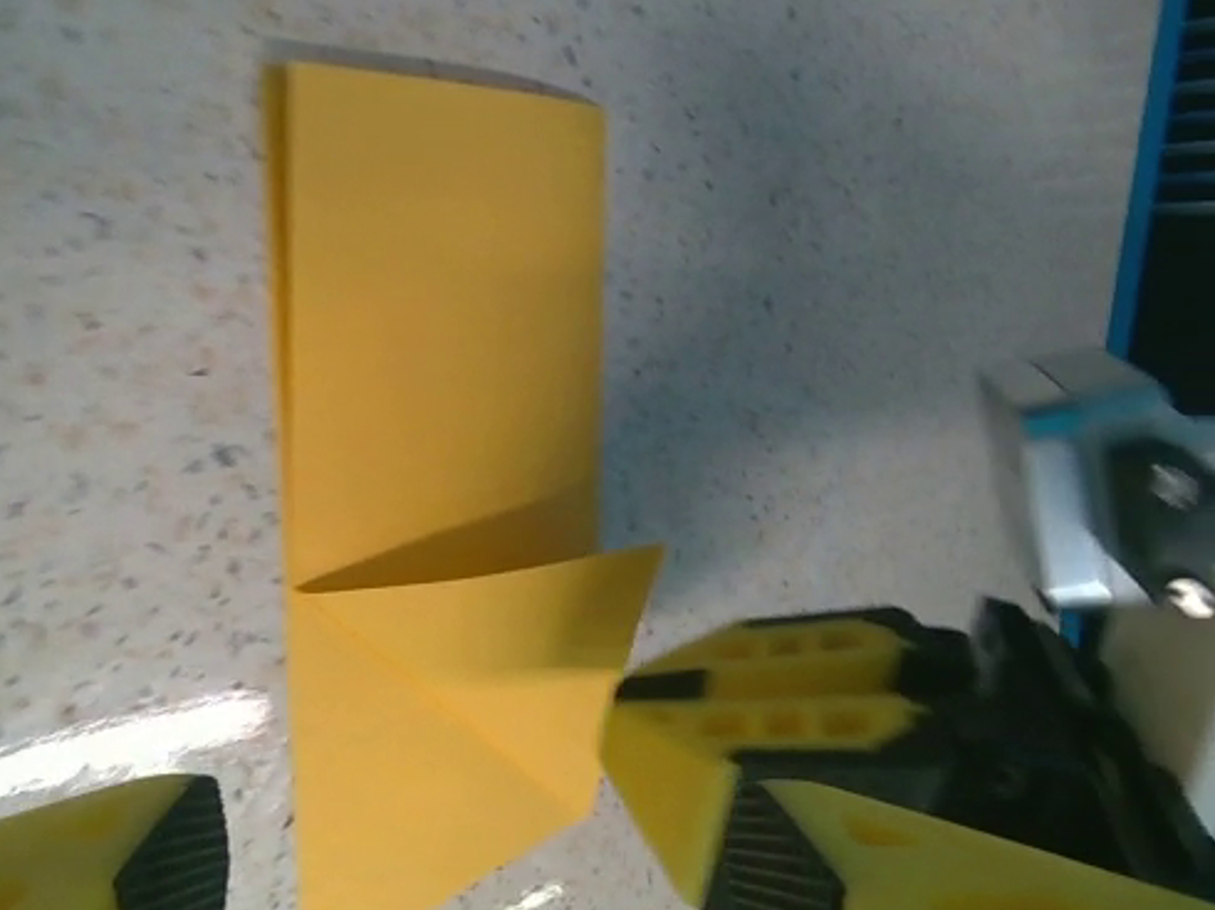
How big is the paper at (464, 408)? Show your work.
Actual span ≈ 19.0 cm
Endpoints: (451, 86), (483, 874)
Span in the image = √((483 − 451)² + (874 − 86)²) = 789 px
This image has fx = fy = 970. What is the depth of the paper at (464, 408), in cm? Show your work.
Depth = focal length × actual span ÷ span in the image = 970 × 19.0 ÷ 789 = 23.4 cm
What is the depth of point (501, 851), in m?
0.251
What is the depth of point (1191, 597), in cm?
15.6
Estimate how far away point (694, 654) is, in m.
0.225
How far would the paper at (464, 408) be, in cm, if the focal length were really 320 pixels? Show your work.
Depth = focal length × actual span ÷ span in the image = 320 × 19.0 ÷ 789 = 7.7 cm
